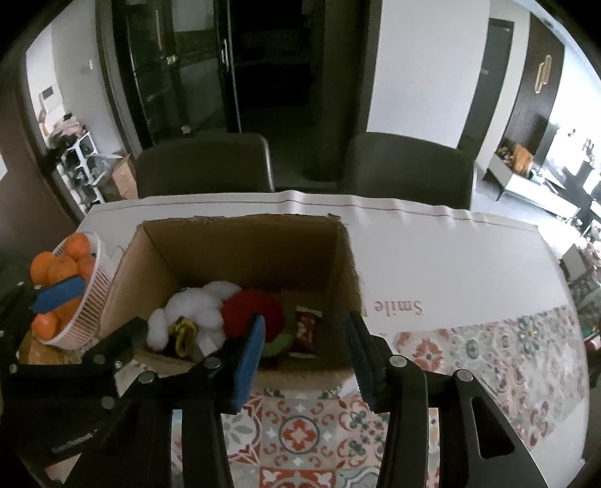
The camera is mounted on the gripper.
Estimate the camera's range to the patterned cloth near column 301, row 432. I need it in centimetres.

22.6 cm

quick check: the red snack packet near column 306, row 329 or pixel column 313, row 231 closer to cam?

pixel column 313, row 231

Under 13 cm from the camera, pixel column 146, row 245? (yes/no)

no

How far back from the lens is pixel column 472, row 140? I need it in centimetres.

201.7 cm

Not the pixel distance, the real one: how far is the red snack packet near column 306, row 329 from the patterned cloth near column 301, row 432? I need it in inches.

5.4 in

